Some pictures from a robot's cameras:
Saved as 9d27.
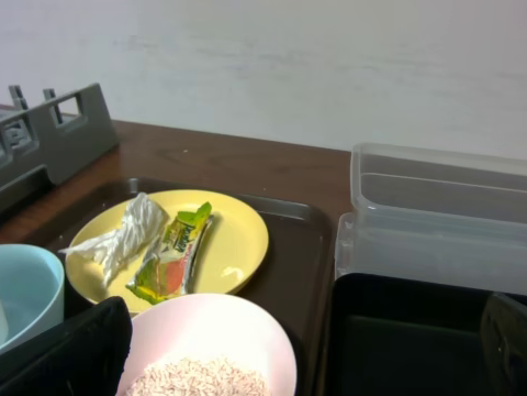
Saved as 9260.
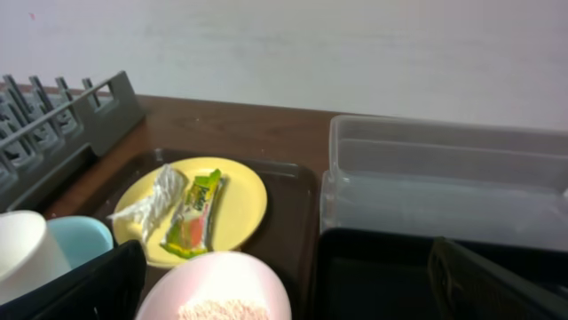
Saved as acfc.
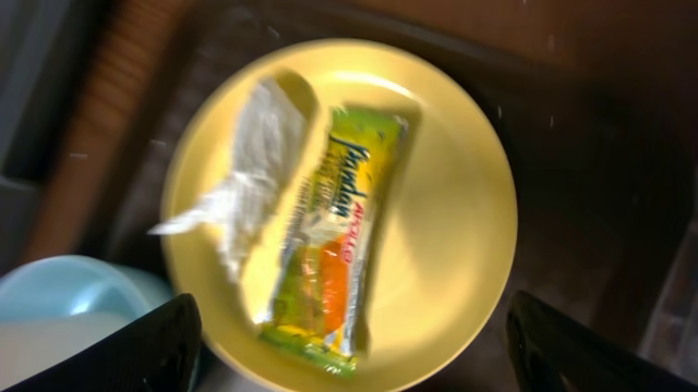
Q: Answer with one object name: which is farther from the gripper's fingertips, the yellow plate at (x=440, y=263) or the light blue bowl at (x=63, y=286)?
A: The light blue bowl.
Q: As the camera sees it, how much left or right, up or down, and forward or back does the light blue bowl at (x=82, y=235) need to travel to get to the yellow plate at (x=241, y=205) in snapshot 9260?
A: Right by 16.1 cm, up by 2.0 cm and forward by 7.3 cm.
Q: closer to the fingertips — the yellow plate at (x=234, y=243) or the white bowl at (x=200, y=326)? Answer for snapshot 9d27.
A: The white bowl.
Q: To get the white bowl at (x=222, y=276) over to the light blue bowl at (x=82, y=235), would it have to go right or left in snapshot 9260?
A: Left.
